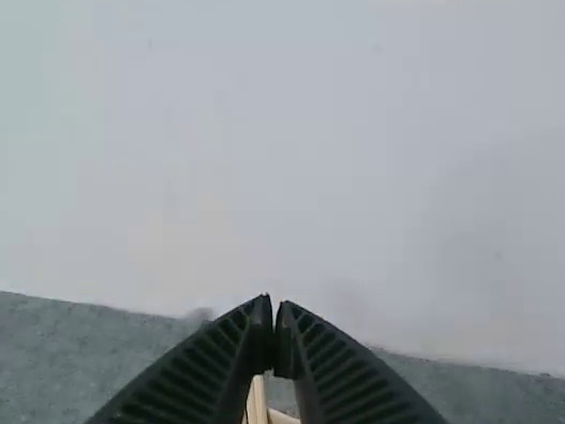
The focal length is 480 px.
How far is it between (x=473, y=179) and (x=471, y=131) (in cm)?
4.1

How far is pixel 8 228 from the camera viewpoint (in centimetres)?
51.8

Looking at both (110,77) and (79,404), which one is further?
(79,404)

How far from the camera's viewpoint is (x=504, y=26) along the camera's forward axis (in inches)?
12.04

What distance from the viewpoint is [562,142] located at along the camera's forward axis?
1.104 feet

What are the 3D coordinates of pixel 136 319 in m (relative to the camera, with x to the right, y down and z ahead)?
(-0.154, 0.114, 0.524)

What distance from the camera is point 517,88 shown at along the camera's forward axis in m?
0.325

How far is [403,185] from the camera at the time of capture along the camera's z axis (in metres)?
0.390

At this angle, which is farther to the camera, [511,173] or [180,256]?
[180,256]

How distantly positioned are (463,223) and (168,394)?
35.4 cm

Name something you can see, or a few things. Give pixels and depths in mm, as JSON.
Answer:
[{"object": "pale wall", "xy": [280, 114], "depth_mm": 379}]

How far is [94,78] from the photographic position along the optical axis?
392 mm

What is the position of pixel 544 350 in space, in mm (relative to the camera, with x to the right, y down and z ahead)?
(253, 134, 456)

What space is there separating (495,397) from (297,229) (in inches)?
9.52

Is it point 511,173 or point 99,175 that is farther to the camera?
point 99,175

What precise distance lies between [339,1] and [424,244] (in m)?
0.213

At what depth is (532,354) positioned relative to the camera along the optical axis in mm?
464

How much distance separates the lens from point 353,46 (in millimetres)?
337
